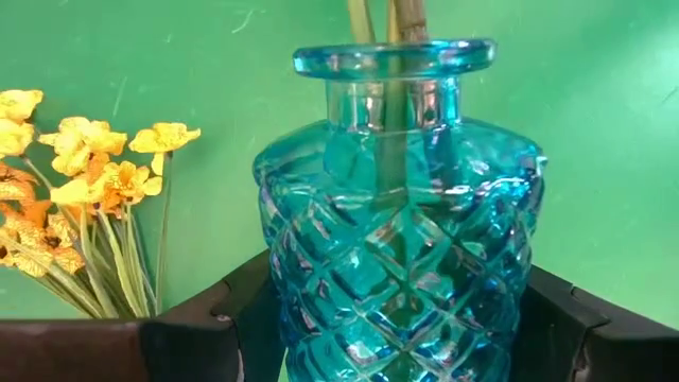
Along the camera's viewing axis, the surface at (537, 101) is 22.5 centimeters out.
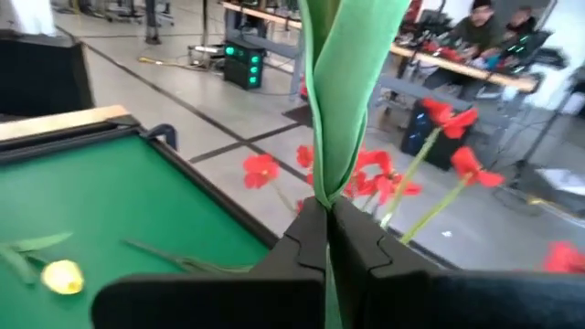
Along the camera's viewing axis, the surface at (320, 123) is 8.6 centimeters out.
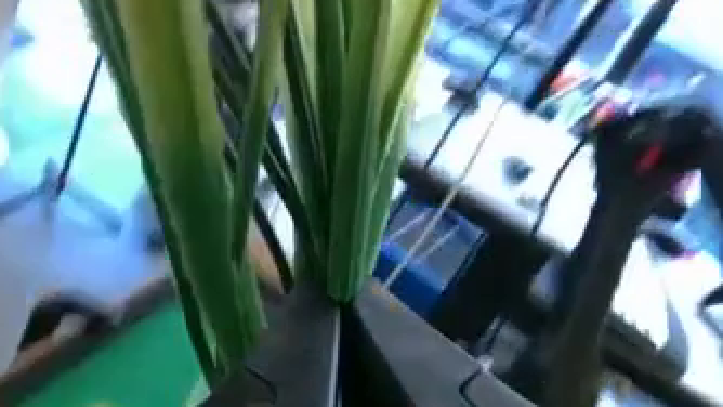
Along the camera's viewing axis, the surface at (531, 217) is 103.4 centimeters out.
